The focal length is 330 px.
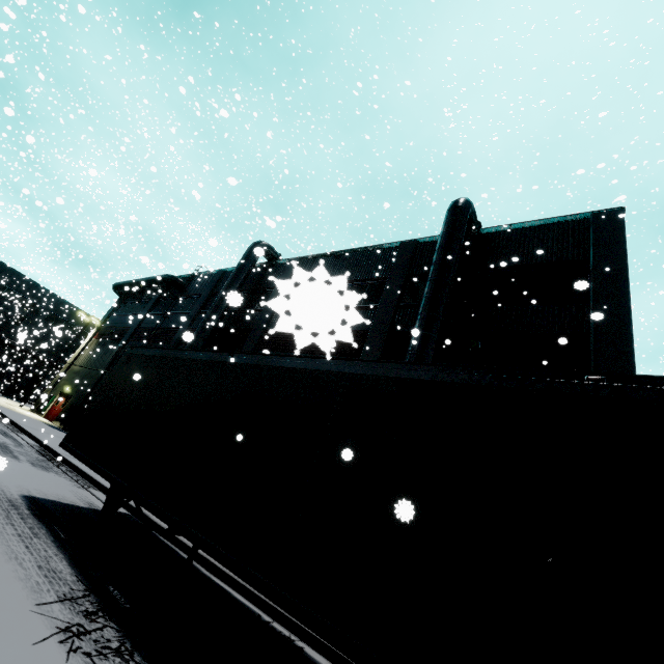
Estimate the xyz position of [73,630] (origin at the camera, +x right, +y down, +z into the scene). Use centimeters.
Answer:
(-294, 339, 377)

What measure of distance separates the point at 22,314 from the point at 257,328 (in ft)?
163

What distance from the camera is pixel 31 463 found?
1121 centimetres

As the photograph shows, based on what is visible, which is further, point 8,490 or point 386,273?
point 386,273

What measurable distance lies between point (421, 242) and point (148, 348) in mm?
13604

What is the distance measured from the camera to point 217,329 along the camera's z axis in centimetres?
2222

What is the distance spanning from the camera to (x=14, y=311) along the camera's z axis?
47469 millimetres

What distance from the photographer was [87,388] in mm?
26469

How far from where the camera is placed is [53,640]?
3486mm

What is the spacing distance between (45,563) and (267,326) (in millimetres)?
15032

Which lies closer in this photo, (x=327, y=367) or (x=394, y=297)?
(x=327, y=367)

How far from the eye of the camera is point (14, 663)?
3.01m

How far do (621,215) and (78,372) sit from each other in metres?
38.0

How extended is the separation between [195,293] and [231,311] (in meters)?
6.56

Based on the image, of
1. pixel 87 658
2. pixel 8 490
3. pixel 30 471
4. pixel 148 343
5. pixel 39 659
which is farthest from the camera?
pixel 148 343

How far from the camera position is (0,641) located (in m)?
3.21

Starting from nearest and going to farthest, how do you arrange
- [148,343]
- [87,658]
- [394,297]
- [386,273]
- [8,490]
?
1. [87,658]
2. [8,490]
3. [394,297]
4. [386,273]
5. [148,343]

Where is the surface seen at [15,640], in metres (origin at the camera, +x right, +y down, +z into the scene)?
(-3.13, 3.05, 3.28)

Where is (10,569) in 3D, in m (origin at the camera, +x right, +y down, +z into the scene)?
(-4.33, 3.20, 4.48)

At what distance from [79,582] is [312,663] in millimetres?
3713

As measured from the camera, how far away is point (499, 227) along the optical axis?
14852mm

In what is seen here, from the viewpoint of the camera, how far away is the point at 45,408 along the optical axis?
28641mm

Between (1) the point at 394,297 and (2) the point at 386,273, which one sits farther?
(2) the point at 386,273
